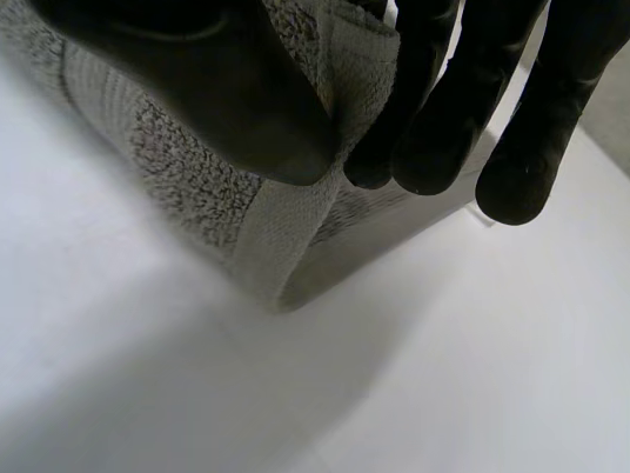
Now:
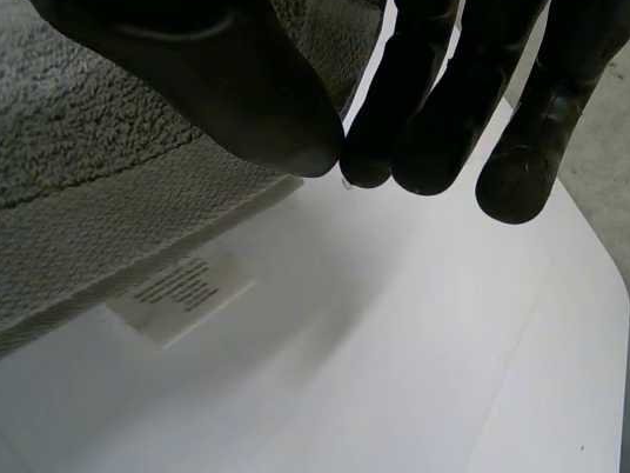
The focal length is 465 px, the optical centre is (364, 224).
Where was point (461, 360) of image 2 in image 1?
[625, 424]
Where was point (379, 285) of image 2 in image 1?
[546, 362]
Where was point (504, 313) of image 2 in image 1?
out of view
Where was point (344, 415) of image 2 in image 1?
out of view
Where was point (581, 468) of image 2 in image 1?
out of view
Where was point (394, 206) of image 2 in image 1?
[542, 288]
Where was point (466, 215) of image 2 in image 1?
[600, 285]
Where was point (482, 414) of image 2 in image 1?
out of view
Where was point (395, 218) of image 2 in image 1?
[545, 299]
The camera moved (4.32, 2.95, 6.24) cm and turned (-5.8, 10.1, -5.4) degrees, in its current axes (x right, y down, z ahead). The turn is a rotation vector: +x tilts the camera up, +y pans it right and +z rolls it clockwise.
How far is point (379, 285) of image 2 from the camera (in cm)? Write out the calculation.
Same point in image 1: (546, 362)
Lens distortion: small
Corrected for the turn = (546, 362) rotated by (5.8, -10.1, 5.4) degrees = (443, 318)
Parallax in x = 443 − 379 = 64 px
Pixels from centre = 443 − 364 = 79 px
Depth = (focal length × move right − pixels from centre × move ahead) / parallax = (465 × 4.32 − 79 × 6.24) / 64 = (2008.8 − 492.96) / 64 = 1515.84 / 64 = 23.7 cm
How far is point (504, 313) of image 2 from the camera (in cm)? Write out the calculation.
Same point in image 1: out of view, so can't triangulate
Depth by eye ≈ 30.8 cm
